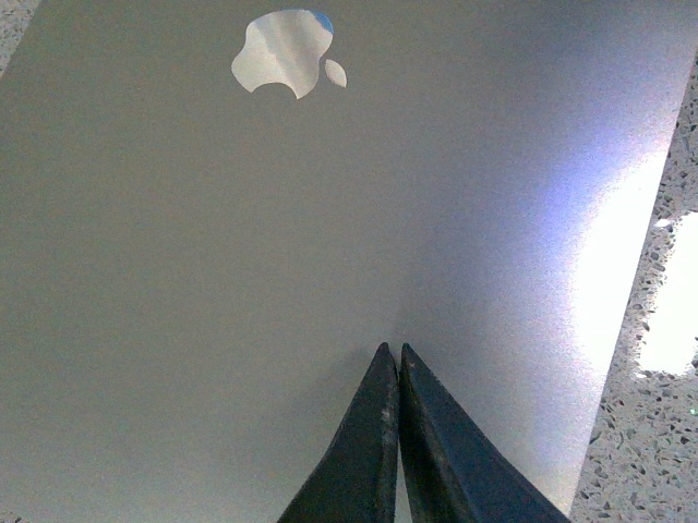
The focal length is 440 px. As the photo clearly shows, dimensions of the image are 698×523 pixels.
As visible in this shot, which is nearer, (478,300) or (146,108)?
(478,300)

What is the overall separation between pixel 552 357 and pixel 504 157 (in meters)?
0.048

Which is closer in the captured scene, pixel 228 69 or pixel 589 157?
pixel 589 157

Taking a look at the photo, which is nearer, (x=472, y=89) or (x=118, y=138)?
(x=472, y=89)

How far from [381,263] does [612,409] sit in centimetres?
7.5

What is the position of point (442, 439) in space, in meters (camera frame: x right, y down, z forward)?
(0.015, 0.027, 0.068)

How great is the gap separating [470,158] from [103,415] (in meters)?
0.117

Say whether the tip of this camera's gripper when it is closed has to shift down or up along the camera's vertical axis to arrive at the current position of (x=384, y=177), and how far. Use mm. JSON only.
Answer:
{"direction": "up", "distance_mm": 44}

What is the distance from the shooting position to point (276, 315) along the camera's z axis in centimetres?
10.9

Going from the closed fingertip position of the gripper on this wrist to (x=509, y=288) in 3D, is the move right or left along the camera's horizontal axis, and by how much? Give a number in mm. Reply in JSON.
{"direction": "right", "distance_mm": 28}

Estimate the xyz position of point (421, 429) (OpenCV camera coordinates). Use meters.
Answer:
(0.012, 0.027, 0.072)

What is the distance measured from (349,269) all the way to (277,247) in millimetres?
20

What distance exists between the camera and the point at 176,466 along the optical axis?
0.110m

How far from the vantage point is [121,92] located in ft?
0.434

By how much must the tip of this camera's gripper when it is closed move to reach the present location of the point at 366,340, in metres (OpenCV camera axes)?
(-0.005, -0.004, 0.002)

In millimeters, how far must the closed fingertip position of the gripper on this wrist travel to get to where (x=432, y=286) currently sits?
20

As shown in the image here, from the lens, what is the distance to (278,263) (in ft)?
0.364

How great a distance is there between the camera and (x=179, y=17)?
13.3 centimetres

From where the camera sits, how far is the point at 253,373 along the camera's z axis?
0.357 feet

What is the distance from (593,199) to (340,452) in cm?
8.0

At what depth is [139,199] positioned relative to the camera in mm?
123

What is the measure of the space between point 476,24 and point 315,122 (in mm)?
47

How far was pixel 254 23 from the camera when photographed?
4.95 inches

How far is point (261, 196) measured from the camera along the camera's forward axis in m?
0.114

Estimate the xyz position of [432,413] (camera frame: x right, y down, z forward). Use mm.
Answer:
(14, 25, 74)
